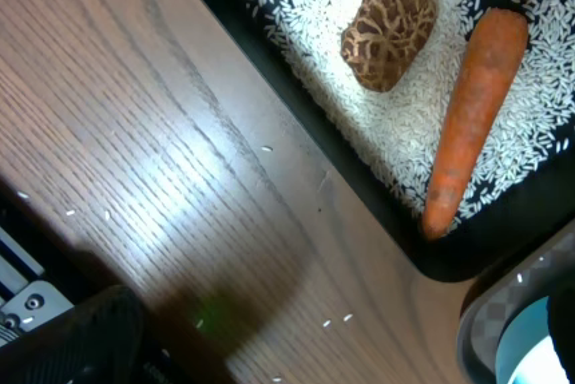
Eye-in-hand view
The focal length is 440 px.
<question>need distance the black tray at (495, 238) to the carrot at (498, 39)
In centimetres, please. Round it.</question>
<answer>11cm</answer>
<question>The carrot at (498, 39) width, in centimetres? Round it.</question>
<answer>2cm</answer>
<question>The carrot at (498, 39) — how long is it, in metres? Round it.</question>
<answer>0.13m</answer>
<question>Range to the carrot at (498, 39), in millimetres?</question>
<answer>215mm</answer>
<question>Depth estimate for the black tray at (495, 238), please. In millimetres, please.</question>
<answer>250mm</answer>
